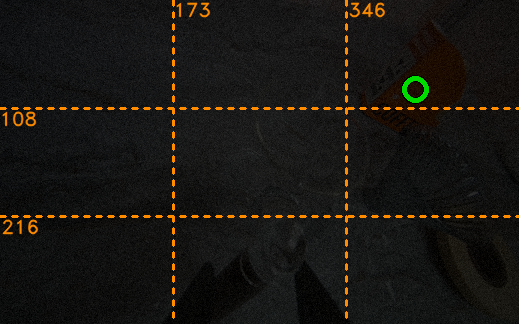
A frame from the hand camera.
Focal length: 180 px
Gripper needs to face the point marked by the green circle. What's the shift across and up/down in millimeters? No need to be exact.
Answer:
You'd go 230 mm to the right and 64 mm up.
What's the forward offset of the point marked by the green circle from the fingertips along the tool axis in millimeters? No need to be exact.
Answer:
209 mm from the fingertips.
